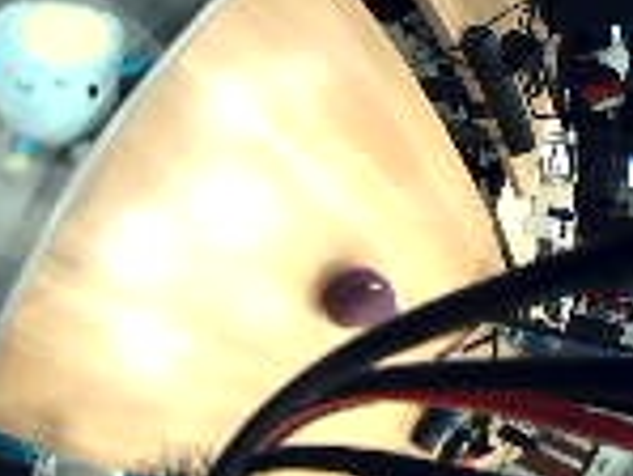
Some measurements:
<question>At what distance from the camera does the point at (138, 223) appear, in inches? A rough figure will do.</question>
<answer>12 inches.</answer>
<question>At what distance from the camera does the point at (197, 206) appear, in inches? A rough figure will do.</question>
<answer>13 inches.</answer>
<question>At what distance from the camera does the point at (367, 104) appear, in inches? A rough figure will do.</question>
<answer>18 inches.</answer>
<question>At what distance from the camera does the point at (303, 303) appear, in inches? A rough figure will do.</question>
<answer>18 inches.</answer>
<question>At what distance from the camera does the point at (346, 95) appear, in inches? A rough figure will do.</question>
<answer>17 inches.</answer>
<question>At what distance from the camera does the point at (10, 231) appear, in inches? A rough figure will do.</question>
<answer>9 inches.</answer>
